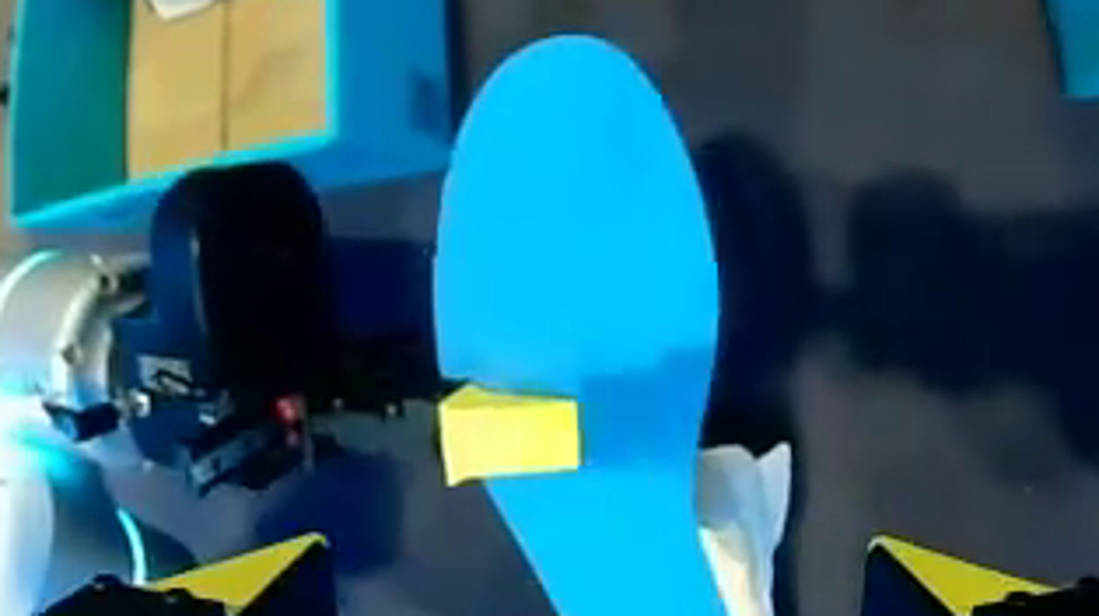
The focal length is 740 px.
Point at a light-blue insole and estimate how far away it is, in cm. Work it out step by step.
Location: (575, 278)
Opposite edges: (477, 384), (708, 371)
Apparent size = √((708 − 477)² + (384 − 371)²) = 231 px
Actual size ≈ 7.0 cm
Depth = focal length × actual size / apparent size = 740 × 7.0 / 231 = 22.4 cm
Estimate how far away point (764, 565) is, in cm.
38.3
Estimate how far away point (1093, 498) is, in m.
0.392
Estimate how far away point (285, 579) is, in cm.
8.7
